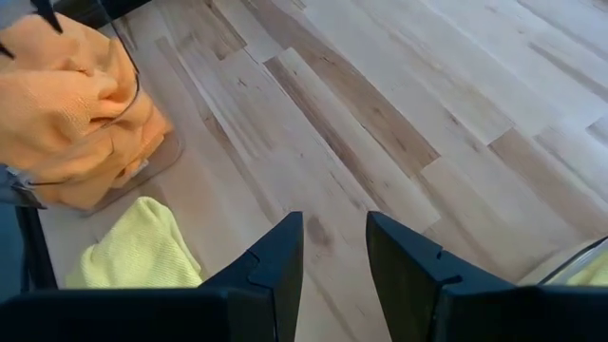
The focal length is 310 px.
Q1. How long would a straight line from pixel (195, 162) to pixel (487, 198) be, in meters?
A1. approximately 0.315 m

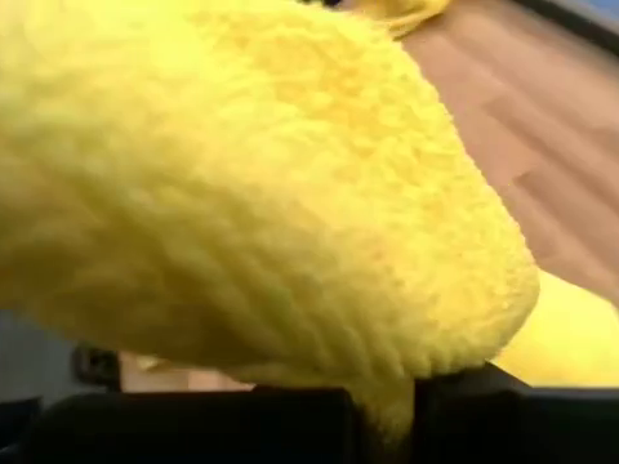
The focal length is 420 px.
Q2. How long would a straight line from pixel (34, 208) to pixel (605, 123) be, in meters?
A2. approximately 0.529 m

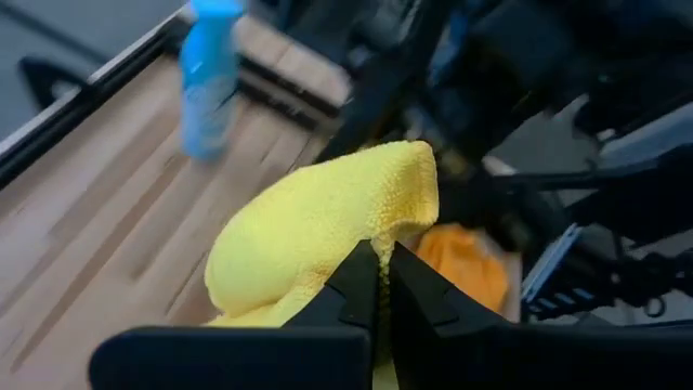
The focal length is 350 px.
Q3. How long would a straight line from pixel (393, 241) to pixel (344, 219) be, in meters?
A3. approximately 0.021 m

